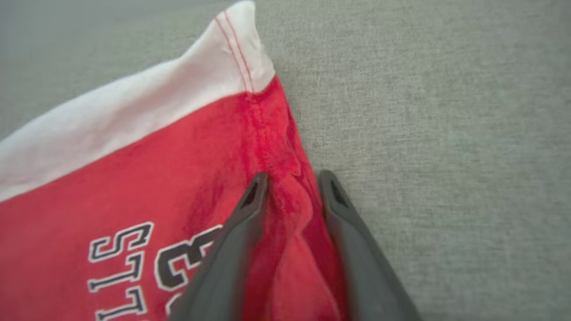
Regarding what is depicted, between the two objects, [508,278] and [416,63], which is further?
[416,63]

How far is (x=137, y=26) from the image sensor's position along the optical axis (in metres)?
0.159

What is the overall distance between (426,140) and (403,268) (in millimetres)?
51

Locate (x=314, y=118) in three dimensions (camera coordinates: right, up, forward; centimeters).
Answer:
(1.3, 1.9, 10.2)

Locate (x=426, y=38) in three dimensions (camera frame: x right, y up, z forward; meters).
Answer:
(0.070, 0.061, 0.107)

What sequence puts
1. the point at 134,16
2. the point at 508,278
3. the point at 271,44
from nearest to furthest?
the point at 508,278, the point at 271,44, the point at 134,16

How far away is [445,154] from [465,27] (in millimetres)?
71

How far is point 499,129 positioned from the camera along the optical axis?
8.6 centimetres

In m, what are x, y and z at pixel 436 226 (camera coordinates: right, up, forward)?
(0.055, -0.024, 0.079)

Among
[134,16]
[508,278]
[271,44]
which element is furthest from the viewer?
[134,16]

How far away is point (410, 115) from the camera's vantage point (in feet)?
0.309

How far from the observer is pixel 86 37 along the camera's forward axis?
16.8 cm

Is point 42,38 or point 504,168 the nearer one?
point 504,168

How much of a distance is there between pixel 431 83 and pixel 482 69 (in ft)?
0.079

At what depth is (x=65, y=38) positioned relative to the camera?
0.176 m

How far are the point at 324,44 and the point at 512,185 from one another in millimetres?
102

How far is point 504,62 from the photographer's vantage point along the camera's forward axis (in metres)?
0.095

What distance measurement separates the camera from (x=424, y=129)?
0.091 m

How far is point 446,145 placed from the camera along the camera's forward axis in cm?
8.8

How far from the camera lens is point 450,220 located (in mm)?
79

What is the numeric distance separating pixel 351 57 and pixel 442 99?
4.6 centimetres

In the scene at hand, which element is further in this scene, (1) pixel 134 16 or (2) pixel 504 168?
(1) pixel 134 16

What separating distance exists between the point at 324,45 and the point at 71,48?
7.83 inches
